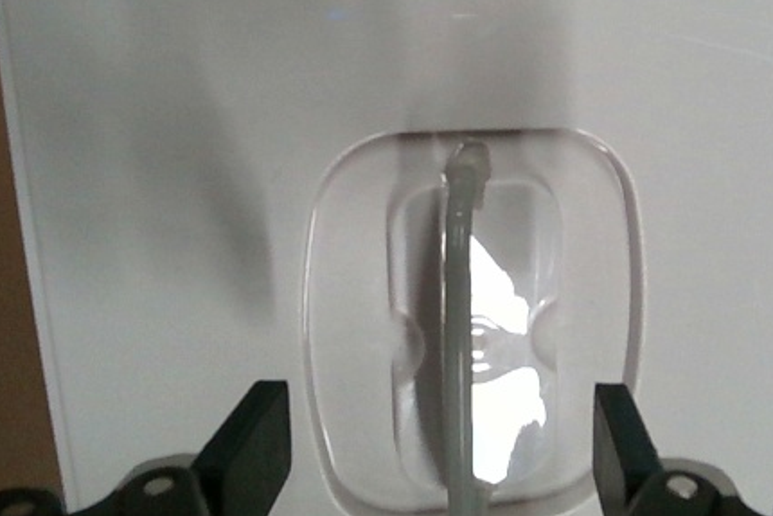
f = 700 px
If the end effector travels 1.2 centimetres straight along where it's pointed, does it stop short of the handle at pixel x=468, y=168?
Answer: Yes
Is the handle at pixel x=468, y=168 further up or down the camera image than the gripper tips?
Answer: Up
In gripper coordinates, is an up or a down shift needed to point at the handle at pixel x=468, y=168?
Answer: Up
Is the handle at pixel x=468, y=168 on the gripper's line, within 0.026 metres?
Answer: No
